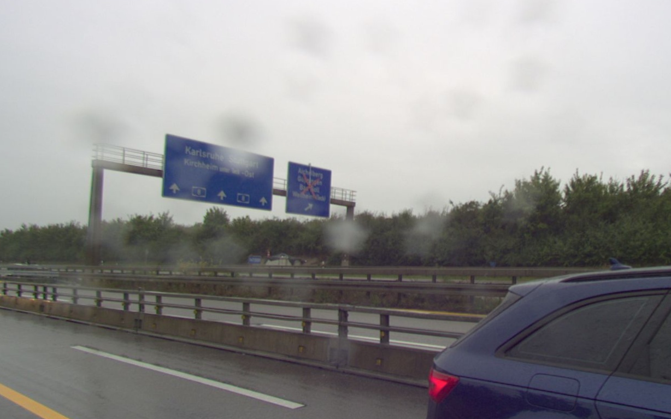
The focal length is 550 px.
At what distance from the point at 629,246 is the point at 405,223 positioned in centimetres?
2259

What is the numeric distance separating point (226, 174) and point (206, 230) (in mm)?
32708

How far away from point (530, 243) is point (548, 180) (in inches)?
199

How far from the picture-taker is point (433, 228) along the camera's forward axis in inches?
1893

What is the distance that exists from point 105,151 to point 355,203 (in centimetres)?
2322

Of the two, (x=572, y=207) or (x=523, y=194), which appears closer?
(x=572, y=207)

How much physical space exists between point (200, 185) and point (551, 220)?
2612 centimetres

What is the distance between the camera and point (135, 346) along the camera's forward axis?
36.0 feet

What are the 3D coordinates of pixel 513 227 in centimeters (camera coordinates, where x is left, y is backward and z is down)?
(-1445, -4298, 141)

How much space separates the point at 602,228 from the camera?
125 ft

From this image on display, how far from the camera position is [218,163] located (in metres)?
42.3

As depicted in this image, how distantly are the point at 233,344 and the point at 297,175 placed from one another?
1532 inches

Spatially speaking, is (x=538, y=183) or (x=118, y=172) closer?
(x=118, y=172)

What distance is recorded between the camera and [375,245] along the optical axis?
5047 centimetres

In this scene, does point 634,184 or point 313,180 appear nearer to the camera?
point 634,184

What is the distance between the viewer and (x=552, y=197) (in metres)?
40.1

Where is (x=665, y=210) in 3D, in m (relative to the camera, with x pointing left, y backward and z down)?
(-23.13, -35.96, -0.05)

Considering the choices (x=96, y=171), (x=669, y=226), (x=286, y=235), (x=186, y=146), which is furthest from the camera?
(x=286, y=235)

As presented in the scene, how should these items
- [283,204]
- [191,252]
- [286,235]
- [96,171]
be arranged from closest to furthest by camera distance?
[96,171], [283,204], [286,235], [191,252]

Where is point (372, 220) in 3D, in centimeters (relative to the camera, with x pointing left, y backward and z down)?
(-387, -5557, 110)

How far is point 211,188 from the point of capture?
41.8m

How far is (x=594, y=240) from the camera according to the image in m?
35.8

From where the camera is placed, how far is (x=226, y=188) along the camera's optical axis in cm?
4262
